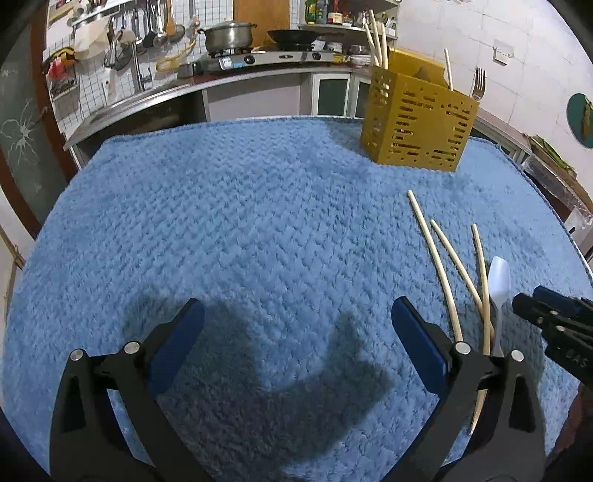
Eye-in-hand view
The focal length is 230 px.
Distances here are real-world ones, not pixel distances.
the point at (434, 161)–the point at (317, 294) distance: 10.7 inches
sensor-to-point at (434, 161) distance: 11.1 inches
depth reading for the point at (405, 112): 9.0 inches
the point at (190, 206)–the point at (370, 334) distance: 7.9 inches
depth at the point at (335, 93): 45.9 inches
